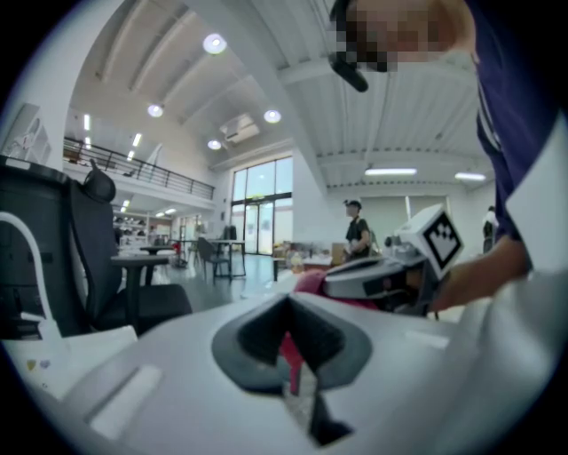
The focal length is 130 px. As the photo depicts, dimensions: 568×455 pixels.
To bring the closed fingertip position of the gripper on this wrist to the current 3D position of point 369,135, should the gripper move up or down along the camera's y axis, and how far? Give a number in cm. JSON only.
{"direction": "up", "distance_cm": 156.9}

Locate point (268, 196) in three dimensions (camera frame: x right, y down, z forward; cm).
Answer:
(-69.5, -131.9, 550.4)

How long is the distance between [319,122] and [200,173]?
6173mm

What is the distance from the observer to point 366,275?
133 millimetres

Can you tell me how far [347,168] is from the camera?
3.136 m

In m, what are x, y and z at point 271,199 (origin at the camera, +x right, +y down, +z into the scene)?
(-0.577, -1.194, 5.463)

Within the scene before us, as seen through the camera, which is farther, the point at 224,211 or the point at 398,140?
the point at 224,211

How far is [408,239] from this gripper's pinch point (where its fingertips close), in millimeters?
156

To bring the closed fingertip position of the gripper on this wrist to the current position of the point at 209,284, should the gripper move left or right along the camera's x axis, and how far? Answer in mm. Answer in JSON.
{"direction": "left", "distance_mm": 1271}

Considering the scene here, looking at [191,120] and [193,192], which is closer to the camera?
[191,120]

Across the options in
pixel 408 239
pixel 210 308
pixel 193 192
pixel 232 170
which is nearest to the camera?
pixel 408 239

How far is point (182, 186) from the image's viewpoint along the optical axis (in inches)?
195.25

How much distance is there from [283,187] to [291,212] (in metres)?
1.112

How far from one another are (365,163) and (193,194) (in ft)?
22.076

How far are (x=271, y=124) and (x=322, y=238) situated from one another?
4789 millimetres

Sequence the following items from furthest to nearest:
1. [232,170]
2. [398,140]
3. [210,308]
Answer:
[232,170], [398,140], [210,308]

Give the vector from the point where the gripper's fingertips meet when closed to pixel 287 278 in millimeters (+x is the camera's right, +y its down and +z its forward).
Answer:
(17, 375, 986)

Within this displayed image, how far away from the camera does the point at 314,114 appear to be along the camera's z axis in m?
1.594

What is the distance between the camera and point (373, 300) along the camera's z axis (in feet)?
0.426

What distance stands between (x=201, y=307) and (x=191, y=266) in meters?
2.429

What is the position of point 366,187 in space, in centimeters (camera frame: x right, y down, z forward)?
(268.9, -133.8, 395.2)

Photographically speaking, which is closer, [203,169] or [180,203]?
[180,203]

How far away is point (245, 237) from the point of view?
18.882 ft

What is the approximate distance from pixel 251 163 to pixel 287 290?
625.0 cm

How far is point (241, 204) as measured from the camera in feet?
19.518

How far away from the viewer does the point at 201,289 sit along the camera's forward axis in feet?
5.705

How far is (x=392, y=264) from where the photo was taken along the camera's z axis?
140 millimetres
